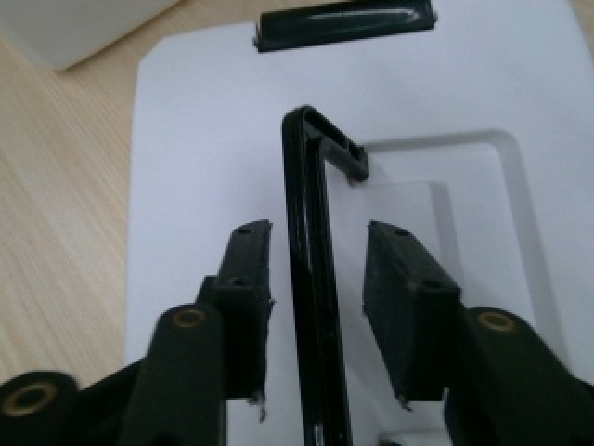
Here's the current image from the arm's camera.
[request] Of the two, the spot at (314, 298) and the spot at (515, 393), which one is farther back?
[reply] spot at (314, 298)
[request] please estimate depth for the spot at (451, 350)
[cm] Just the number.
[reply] 7.3
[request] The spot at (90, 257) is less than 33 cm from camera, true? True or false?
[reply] true
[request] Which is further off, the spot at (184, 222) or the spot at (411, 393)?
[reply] spot at (184, 222)
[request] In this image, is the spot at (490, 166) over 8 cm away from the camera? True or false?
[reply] true
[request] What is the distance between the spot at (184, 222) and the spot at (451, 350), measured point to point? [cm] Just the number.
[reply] 10.4
